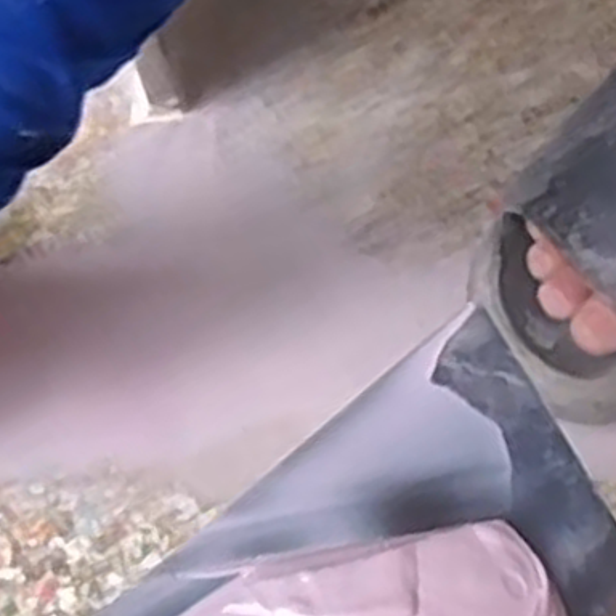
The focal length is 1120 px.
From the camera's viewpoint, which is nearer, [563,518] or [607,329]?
[563,518]

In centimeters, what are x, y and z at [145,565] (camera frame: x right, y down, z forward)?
(-7.2, 11.5, 50.0)

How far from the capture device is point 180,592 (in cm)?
23.9

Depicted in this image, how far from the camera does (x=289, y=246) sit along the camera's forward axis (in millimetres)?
555

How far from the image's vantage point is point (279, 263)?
55.1 centimetres

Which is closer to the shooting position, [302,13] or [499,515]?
[499,515]

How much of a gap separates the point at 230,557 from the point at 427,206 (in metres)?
0.35

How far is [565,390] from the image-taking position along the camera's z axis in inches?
18.98

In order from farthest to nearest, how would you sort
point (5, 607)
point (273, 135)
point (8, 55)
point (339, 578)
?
1. point (273, 135)
2. point (5, 607)
3. point (8, 55)
4. point (339, 578)

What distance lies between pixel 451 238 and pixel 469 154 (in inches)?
1.92

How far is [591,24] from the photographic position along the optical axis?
599 millimetres

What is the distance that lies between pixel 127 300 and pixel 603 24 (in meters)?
0.29

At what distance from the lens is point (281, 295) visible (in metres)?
0.54

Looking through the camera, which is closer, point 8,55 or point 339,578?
point 339,578

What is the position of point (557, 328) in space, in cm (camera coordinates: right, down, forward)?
(11.5, 0.9, 51.1)

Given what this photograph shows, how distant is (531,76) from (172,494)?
28.3 cm

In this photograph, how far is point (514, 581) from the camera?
9.25 inches

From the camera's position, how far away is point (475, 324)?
26.1 centimetres

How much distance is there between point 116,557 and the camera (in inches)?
19.82

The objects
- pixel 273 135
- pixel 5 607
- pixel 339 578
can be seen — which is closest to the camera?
pixel 339 578

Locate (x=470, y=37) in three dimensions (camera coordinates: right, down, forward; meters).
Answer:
(0.086, -0.142, 0.599)

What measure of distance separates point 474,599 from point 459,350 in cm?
5.9

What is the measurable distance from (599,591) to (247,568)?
0.08 m
